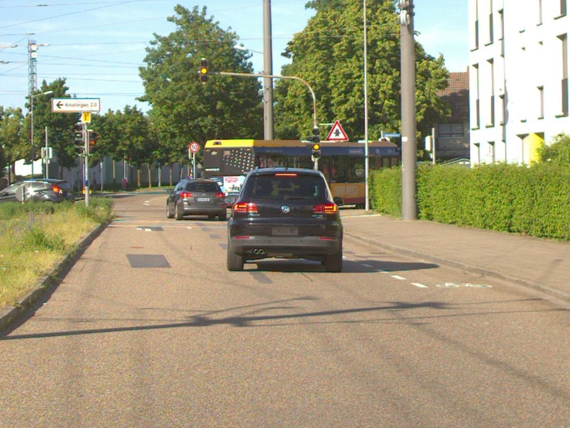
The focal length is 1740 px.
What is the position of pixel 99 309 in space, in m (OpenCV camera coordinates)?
(-2.06, 1.04, 19.18)

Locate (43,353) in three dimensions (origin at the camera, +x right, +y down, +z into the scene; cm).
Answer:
(-200, 115, 1435)

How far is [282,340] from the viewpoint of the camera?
1619 cm

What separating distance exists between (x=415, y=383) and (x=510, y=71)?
4712cm

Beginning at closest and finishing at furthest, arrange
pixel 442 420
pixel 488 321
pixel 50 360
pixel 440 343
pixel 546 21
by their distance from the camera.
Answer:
pixel 442 420 < pixel 50 360 < pixel 440 343 < pixel 488 321 < pixel 546 21

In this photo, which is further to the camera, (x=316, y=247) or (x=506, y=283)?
(x=316, y=247)

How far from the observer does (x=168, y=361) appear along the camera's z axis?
14.0 m

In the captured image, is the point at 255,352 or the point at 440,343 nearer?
the point at 255,352

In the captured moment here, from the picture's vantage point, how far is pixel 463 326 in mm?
17901

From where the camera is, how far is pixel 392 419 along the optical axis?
11038mm

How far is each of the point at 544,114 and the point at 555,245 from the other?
71.3 feet

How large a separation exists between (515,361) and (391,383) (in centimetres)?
203

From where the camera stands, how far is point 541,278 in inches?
972

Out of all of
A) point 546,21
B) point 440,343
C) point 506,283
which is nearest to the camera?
point 440,343

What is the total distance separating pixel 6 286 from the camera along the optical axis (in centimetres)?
1954

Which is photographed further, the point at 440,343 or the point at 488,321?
the point at 488,321

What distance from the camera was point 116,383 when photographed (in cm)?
1255

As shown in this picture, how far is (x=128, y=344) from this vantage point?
15.5 m

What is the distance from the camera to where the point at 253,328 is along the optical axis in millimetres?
17210

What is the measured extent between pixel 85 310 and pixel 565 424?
9073mm

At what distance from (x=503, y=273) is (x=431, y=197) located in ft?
89.1

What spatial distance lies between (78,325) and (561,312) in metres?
5.93

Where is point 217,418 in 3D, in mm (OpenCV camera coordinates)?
(-424, 1267, 10853)
